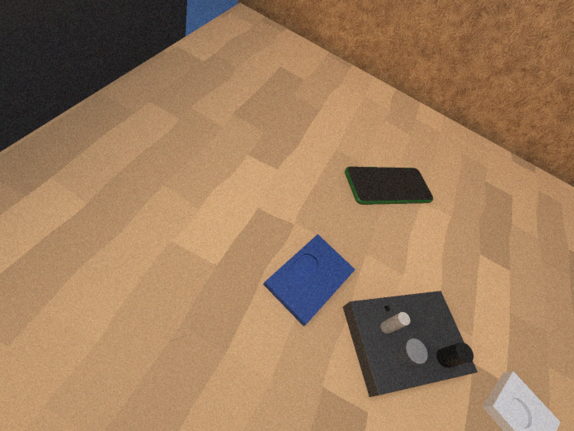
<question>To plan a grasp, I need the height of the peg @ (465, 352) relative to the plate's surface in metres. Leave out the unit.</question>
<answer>0.03</answer>
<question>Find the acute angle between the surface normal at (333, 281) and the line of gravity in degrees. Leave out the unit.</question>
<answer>0</answer>
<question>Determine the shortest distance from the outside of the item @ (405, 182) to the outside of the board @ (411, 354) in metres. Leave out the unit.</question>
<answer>0.14</answer>
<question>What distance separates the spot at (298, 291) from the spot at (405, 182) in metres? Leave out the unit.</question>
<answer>0.28</answer>
